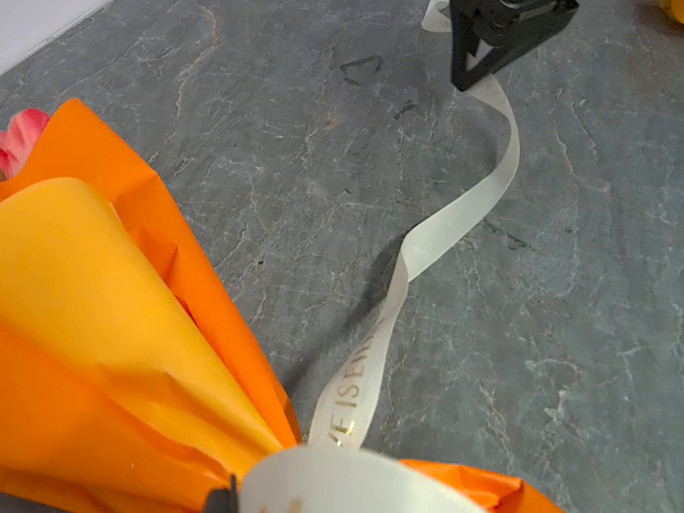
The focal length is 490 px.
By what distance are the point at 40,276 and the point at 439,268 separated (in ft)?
0.782

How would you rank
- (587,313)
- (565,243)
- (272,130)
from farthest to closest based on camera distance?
(272,130) > (565,243) > (587,313)

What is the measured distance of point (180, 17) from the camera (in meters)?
0.492

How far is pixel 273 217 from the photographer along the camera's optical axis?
348 mm

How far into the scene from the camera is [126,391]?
19.2 cm

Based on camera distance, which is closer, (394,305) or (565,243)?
(394,305)

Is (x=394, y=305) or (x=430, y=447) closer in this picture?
(x=430, y=447)

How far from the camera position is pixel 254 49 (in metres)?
0.467

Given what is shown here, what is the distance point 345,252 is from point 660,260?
194 millimetres

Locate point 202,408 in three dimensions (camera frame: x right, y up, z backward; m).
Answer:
(-0.058, -0.058, -0.198)

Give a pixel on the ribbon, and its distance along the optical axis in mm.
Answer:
(461,204), 372 mm

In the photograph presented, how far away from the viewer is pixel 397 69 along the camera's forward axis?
0.465 meters

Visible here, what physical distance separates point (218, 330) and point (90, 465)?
0.260 feet

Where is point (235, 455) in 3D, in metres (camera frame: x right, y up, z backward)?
(-0.044, -0.074, -0.197)

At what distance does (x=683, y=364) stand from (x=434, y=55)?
29.5 centimetres

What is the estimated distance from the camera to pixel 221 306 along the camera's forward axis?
243 millimetres

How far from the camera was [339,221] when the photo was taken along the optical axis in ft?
1.158

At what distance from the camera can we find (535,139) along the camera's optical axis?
0.423 m
